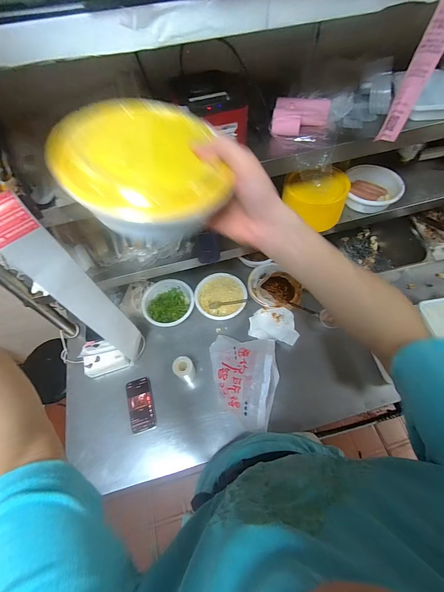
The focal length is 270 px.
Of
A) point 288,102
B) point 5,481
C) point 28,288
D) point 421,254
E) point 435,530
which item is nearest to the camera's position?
point 435,530

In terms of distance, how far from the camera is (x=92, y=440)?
770 millimetres

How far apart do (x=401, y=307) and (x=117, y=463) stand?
2.562 feet

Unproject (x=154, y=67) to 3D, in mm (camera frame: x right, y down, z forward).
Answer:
(-148, -502, 596)

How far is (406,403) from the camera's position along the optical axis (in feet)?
1.020

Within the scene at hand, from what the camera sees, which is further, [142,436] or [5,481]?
[142,436]

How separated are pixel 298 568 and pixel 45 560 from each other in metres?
0.195

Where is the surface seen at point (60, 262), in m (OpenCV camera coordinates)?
(-0.326, -0.067, 0.546)

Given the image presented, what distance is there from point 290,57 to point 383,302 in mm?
670

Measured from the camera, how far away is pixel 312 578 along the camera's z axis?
204 mm

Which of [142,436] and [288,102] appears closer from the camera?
[288,102]

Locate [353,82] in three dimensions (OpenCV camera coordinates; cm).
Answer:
(31.9, -51.9, 65.8)

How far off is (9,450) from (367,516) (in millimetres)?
326

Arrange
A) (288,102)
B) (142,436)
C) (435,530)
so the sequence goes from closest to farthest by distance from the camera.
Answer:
1. (435,530)
2. (288,102)
3. (142,436)

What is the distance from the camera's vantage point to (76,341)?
904 mm

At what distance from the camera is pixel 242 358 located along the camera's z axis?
731 mm

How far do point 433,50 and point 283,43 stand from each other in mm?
350

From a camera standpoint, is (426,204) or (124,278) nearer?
(124,278)

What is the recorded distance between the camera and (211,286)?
923 millimetres

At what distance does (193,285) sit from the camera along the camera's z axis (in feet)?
3.112

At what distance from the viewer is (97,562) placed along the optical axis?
229 mm

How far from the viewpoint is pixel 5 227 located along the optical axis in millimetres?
455

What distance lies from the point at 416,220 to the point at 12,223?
113.1cm
